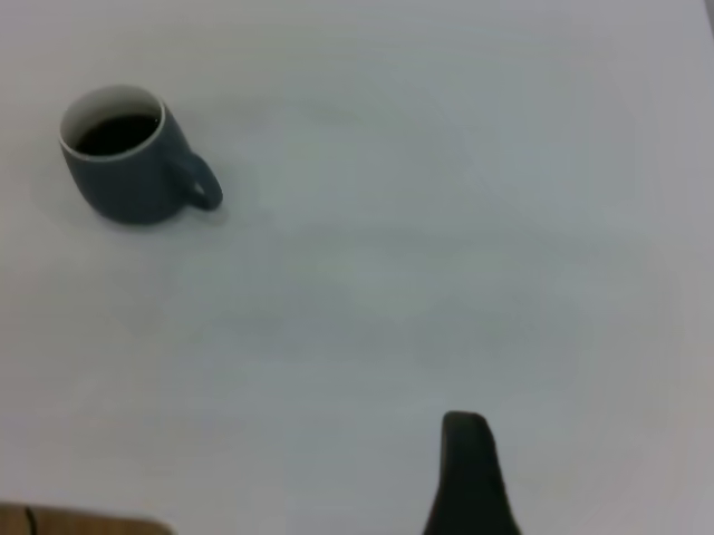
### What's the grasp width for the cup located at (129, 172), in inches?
3.6 inches

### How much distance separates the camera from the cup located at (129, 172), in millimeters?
511 millimeters

